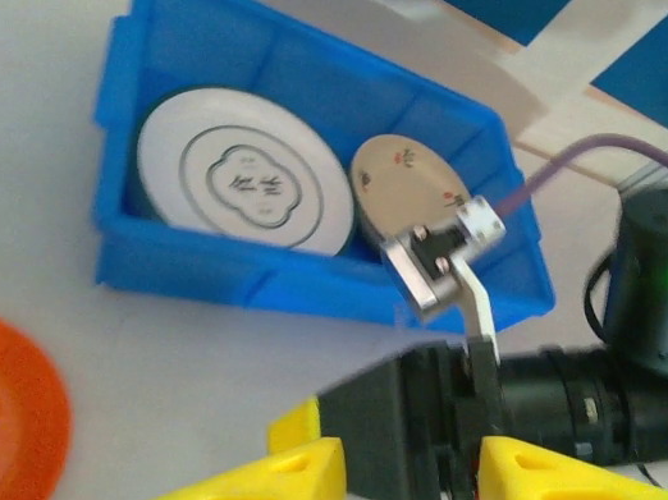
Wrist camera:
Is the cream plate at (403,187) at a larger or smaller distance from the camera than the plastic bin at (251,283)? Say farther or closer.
farther
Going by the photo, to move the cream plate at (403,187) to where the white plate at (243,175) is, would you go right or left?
left
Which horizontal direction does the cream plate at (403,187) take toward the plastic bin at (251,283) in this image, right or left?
left
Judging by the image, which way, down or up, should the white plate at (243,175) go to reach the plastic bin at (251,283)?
down
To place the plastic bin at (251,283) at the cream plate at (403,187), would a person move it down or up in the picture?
up
